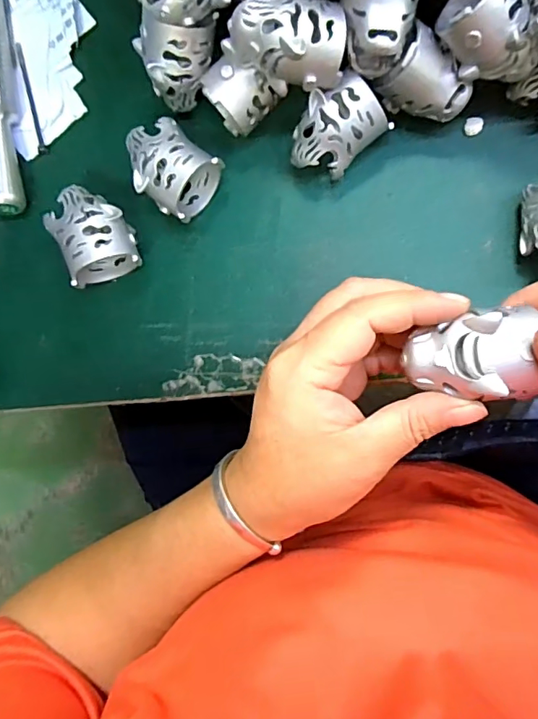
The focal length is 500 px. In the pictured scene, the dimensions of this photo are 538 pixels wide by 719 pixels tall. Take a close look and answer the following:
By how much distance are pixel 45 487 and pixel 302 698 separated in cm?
108.1

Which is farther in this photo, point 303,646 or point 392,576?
point 392,576

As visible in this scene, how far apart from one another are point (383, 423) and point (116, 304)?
19.0cm

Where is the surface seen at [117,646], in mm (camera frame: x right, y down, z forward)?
(-72, 138, 245)

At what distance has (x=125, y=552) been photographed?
25.3 cm

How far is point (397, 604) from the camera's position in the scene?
0.667ft

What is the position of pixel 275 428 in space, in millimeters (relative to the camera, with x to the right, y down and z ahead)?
(3, 28, 201)

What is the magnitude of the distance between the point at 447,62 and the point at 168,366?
0.745 ft

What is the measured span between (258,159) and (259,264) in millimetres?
64

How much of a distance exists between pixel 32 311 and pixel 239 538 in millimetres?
204

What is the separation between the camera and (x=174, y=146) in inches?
10.84

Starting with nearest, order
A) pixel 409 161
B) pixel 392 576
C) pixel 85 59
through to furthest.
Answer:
1. pixel 392 576
2. pixel 409 161
3. pixel 85 59

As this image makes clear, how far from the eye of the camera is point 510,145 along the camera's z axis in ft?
0.917

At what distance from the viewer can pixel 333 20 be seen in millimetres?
235

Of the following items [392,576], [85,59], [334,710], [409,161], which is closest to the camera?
[334,710]

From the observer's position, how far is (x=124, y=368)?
0.310 meters

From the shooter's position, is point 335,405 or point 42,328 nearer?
point 335,405

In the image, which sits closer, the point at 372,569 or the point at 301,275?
the point at 372,569

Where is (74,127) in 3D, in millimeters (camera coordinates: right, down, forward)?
(-124, -149, 322)

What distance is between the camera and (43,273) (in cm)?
32.5

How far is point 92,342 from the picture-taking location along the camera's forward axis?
315mm

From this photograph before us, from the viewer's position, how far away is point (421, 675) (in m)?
0.182

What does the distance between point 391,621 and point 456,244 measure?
7.93 inches
